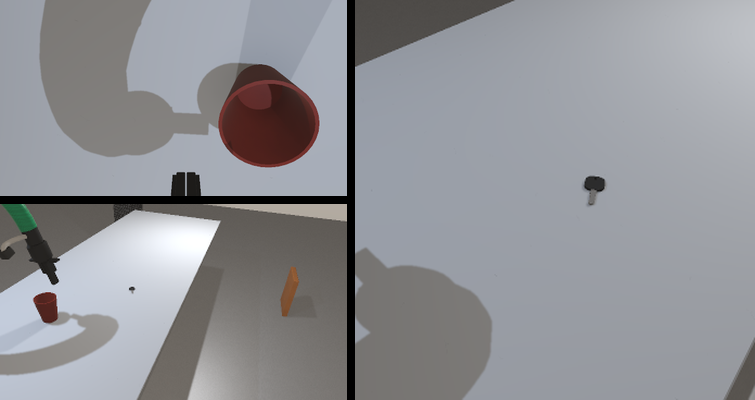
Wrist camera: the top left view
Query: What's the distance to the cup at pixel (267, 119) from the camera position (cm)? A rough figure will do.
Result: 29
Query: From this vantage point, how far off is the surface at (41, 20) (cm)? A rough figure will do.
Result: 34
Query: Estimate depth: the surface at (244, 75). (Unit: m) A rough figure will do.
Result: 0.26
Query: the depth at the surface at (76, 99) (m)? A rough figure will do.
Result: 0.37
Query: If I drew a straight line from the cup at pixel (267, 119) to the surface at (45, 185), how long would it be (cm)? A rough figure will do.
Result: 35
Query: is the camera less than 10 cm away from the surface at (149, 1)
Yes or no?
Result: no
